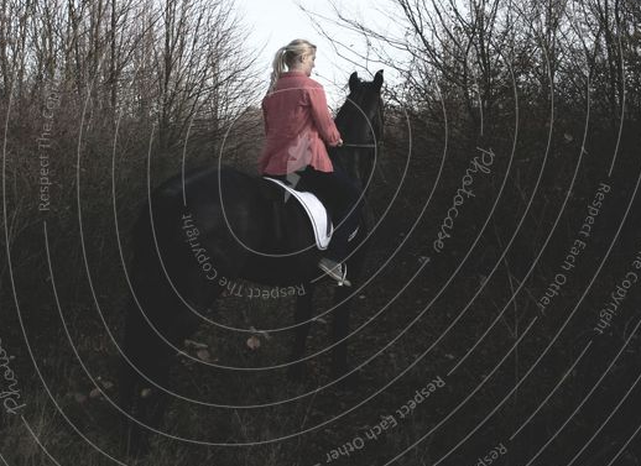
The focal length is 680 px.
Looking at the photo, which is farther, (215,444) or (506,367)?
(506,367)

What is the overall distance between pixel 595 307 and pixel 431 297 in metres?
3.16

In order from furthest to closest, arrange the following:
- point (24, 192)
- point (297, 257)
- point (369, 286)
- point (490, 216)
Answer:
point (369, 286)
point (490, 216)
point (24, 192)
point (297, 257)

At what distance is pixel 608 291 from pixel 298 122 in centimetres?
373

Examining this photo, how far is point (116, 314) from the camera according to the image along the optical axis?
806 centimetres

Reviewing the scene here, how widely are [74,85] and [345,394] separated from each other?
887cm

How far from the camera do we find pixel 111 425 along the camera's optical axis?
5.77 metres

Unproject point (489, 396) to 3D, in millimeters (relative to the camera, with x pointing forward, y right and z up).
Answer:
(6295, 1536, -1483)

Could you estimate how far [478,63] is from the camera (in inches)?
414

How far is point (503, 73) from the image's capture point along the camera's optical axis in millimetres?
10399

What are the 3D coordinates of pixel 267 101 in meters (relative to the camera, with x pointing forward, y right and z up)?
(6.36, -0.50, 1.25)

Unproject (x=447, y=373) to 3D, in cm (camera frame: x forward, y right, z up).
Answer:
(708, 130, -145)

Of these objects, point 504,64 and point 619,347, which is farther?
point 504,64

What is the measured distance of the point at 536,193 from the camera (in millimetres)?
9375

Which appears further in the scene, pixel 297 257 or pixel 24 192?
pixel 24 192

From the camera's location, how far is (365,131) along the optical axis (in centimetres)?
723

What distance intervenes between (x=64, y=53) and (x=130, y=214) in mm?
8103

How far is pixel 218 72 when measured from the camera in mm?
18826

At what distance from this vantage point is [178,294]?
5376 mm

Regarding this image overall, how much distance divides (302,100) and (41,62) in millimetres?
11281

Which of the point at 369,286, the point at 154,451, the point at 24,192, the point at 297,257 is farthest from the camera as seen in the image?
the point at 369,286

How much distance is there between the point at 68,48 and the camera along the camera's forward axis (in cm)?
1521

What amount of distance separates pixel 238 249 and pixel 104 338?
266 centimetres
